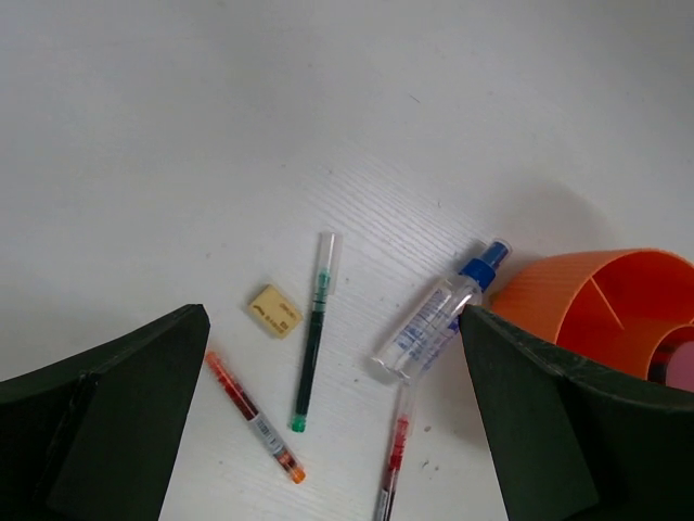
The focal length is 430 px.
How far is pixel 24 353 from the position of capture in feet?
0.829

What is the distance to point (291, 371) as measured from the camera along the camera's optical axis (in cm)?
29.5

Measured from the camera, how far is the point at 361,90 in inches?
12.11

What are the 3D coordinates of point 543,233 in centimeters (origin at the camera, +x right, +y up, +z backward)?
(16.1, 2.7, -35.1)

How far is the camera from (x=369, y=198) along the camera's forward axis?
310 mm

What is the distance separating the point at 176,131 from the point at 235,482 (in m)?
0.237

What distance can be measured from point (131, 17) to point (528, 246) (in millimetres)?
328

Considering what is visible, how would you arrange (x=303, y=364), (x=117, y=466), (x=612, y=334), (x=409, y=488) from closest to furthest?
(x=117, y=466)
(x=612, y=334)
(x=303, y=364)
(x=409, y=488)

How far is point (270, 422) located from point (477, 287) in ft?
0.579

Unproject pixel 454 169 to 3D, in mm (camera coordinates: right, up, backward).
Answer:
(81, 75, -328)

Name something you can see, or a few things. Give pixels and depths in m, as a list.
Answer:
- labelled red pen (252, 416): 0.283 m
- blue-capped bottle (434, 326): 0.319 m
- white table (163, 130): 0.272 m
- yellow eraser (274, 310): 0.282 m
- green pen (312, 337): 0.294 m

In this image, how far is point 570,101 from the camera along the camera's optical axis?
357mm

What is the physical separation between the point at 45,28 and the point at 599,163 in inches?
16.53

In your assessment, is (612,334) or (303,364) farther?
(303,364)

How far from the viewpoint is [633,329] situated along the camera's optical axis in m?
0.250

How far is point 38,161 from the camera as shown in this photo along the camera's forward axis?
0.254 meters

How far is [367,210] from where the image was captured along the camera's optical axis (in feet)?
1.015

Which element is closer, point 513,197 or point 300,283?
point 300,283
